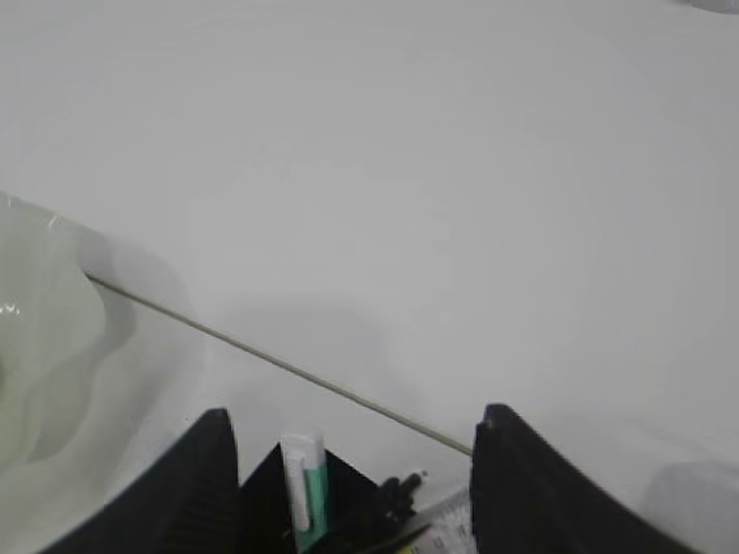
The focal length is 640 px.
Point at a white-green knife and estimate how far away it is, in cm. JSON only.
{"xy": [305, 485], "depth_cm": 22.4}
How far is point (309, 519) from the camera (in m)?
0.23
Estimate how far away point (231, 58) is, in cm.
56.5
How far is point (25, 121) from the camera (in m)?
0.50
